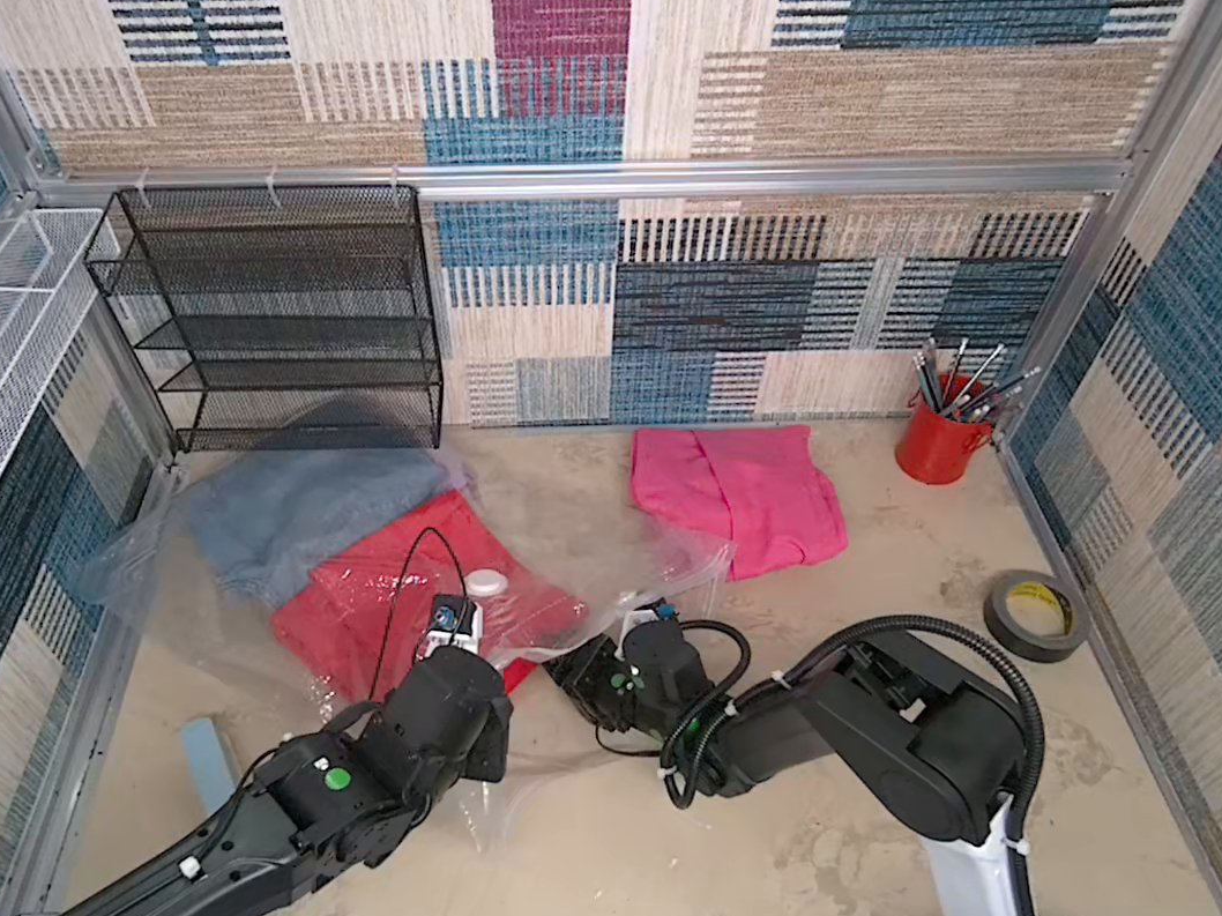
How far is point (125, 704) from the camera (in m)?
0.984
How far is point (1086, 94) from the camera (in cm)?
91.0
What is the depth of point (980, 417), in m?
1.049
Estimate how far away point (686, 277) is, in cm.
109.1
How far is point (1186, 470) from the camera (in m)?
0.916
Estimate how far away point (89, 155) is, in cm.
94.1
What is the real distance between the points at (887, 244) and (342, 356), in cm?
70.1
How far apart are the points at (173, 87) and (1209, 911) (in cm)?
128.7
